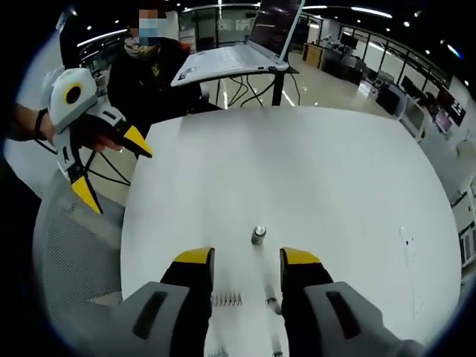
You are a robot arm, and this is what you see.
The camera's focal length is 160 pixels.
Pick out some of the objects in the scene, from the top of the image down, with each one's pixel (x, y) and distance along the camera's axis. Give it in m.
1. silver metal cylinder: [259, 233]; 0.175 m
2. metal spring: [228, 299]; 0.175 m
3. silver metal cylinder: [272, 303]; 0.168 m

